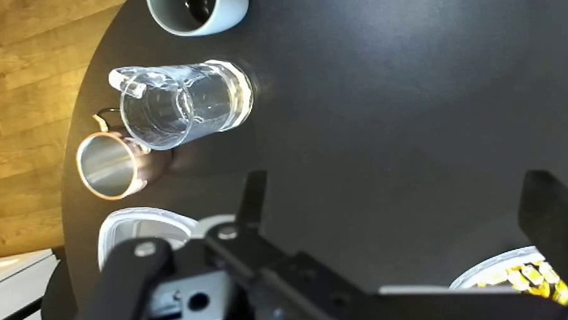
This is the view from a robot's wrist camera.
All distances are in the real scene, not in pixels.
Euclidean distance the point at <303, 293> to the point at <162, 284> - 3.6 centimeters
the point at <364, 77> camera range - 57.1 centimeters
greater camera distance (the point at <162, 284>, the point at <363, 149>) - the point at <363, 149>
